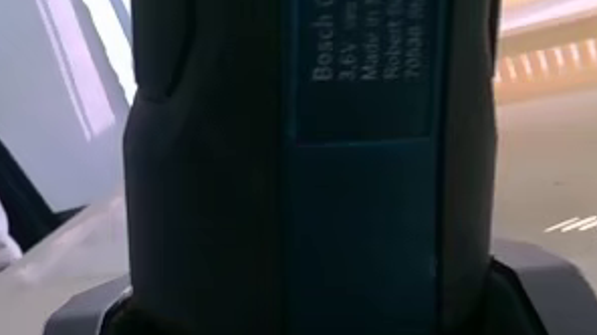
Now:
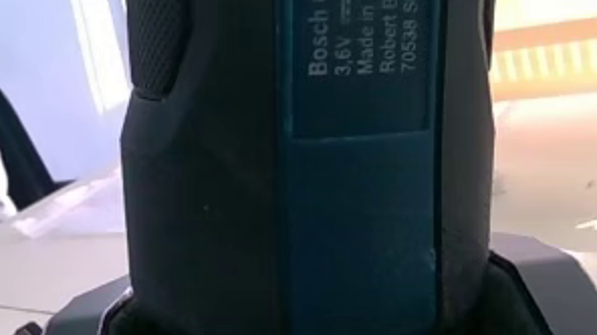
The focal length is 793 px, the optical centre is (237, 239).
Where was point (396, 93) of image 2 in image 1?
on the gripper
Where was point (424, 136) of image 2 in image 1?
on the gripper
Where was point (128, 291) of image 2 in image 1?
on the gripper
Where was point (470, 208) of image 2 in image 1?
on the gripper
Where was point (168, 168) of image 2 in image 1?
on the gripper
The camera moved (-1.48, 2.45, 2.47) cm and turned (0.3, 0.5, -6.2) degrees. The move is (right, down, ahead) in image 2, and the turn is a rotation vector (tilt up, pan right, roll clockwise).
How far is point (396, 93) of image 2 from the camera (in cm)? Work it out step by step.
In image 1: it moves with the camera, so can't triangulate
Depth ~ 6.6 cm
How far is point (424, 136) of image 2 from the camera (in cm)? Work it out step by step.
In image 1: it moves with the camera, so can't triangulate
Depth ~ 6.8 cm
